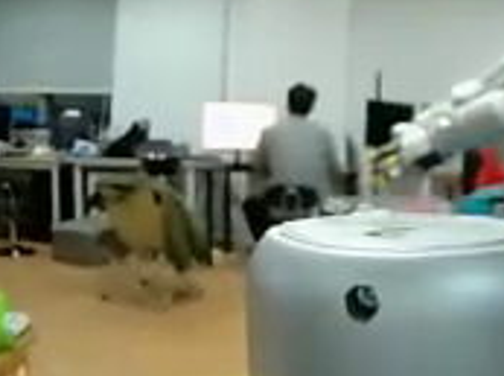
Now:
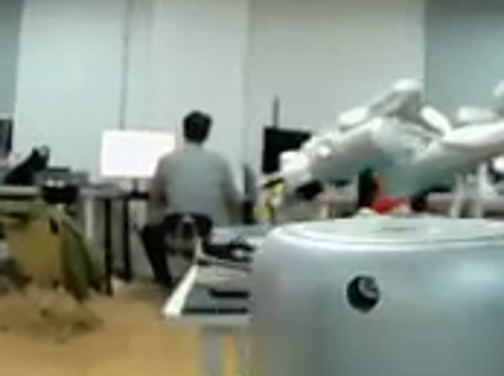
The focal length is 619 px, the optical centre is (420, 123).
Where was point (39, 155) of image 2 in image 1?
[139, 129]
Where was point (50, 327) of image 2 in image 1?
[151, 296]
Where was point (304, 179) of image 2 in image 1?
[422, 150]
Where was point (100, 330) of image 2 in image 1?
[201, 299]
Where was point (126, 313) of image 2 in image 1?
[227, 282]
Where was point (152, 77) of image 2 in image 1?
[254, 51]
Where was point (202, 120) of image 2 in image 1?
[306, 93]
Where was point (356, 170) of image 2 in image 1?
[470, 143]
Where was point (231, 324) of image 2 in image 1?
hidden
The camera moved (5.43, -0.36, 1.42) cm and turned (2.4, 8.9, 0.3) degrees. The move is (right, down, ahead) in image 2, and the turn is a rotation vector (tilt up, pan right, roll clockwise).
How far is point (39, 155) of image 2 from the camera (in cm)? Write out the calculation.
Same point in image 1: (139, 129)
Lens distortion: too large to triangulate
Depth by eye ≈ 408.5 cm
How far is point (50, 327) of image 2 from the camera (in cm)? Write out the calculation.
Same point in image 1: (151, 296)
Lens distortion: too large to triangulate
Depth by eye ≈ 299.4 cm
